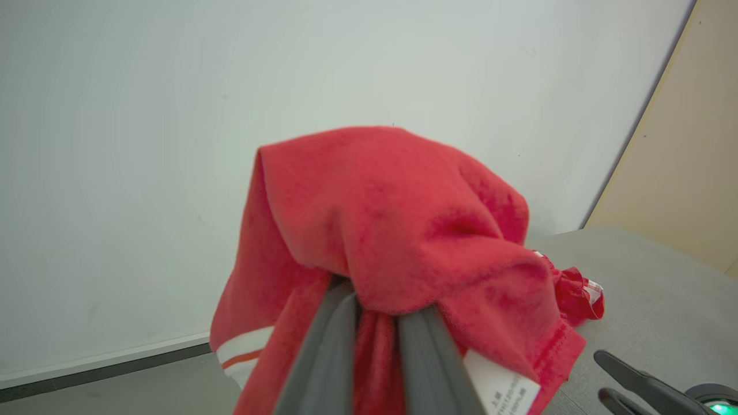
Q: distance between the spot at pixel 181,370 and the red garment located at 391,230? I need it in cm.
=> about 81.5 centimeters
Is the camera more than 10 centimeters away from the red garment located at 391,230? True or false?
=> false
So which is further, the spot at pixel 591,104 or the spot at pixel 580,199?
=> the spot at pixel 580,199
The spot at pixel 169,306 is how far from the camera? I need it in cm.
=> about 58.9 centimeters
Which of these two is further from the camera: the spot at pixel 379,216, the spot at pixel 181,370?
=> the spot at pixel 181,370
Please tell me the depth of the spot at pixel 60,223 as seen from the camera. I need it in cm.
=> about 43.1 centimeters
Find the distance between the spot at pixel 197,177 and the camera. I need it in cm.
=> about 51.1 centimeters
